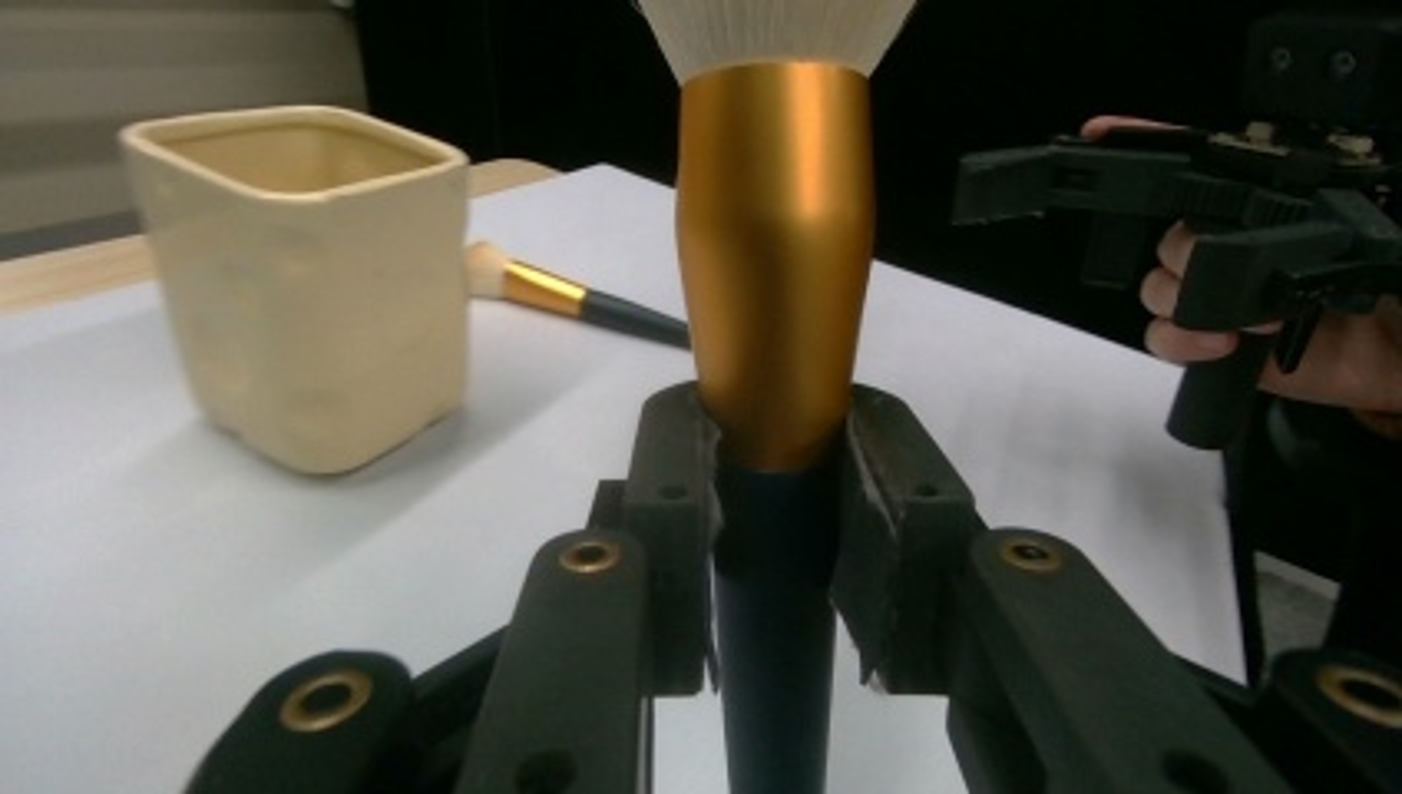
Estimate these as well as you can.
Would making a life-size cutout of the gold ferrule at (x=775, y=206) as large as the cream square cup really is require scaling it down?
no
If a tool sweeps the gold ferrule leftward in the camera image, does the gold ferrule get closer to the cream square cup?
yes
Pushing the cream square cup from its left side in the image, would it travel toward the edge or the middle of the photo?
the middle
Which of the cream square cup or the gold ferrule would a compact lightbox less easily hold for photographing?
the cream square cup
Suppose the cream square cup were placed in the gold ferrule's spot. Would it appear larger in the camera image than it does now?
yes
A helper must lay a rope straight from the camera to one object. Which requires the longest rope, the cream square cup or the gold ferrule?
the cream square cup
